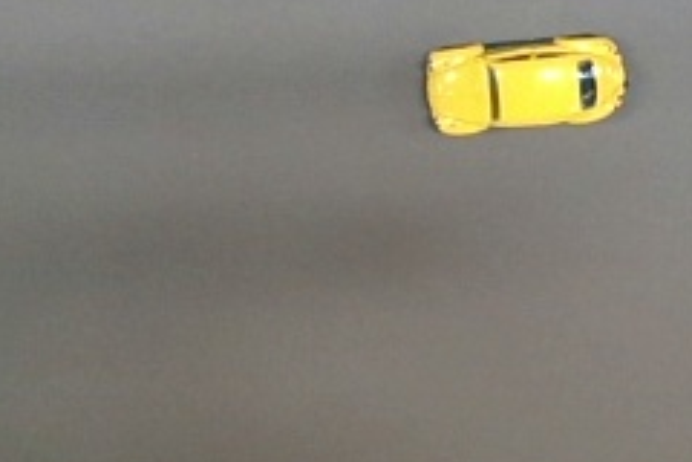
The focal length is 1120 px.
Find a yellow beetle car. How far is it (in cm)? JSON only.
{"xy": [546, 82], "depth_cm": 57.9}
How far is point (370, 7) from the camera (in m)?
0.61
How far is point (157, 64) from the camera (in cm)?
62.6
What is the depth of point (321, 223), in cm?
63.7
